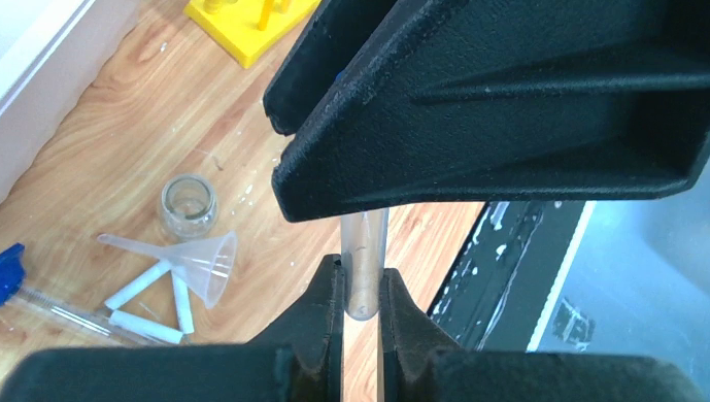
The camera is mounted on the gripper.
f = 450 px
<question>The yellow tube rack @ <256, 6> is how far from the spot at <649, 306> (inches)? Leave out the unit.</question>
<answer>23.1</answer>
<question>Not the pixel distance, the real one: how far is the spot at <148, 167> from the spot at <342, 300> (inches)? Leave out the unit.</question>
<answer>13.0</answer>
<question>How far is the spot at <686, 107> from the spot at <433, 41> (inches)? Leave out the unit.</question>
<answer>1.9</answer>
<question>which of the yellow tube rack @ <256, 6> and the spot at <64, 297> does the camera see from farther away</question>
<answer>yellow tube rack @ <256, 6></answer>
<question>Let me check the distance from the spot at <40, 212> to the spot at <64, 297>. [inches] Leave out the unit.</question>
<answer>2.7</answer>
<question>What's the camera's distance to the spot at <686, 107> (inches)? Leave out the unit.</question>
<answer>3.0</answer>
